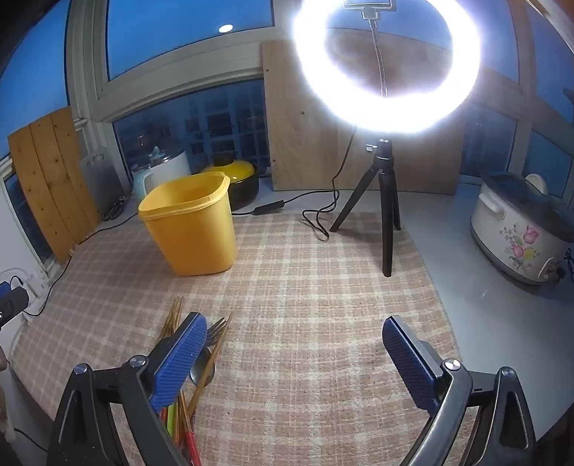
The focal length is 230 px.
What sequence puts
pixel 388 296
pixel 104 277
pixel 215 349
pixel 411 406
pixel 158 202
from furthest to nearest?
pixel 104 277 → pixel 158 202 → pixel 388 296 → pixel 215 349 → pixel 411 406

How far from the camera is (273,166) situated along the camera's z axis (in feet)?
1.903

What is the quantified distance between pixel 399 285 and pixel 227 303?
26.3 cm

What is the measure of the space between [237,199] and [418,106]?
1.384 ft

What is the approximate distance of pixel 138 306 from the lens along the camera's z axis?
31.7 centimetres

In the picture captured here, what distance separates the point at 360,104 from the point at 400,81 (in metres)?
0.315

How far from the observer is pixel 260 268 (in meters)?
0.375

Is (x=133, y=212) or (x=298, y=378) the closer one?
(x=298, y=378)

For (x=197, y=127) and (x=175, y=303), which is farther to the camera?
(x=197, y=127)

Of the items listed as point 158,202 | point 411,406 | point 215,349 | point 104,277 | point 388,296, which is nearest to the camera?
point 411,406

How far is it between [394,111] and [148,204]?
390 mm

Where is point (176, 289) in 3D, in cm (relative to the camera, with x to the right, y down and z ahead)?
(-18.9, 9.2, 34.9)

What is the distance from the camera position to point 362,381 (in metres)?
0.208

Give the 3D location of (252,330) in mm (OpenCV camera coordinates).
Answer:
(-46, 128, 281)

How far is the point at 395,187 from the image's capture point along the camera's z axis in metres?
0.341

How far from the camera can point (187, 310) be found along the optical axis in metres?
0.311

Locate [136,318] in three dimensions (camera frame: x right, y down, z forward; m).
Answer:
(-0.248, 0.135, 0.298)

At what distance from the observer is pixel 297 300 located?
0.317 metres

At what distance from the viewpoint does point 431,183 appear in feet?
1.817

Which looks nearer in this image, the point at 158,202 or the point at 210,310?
the point at 210,310

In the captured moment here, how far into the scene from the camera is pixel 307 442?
0.158 metres

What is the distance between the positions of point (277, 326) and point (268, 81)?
530 mm

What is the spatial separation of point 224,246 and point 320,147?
1.168ft
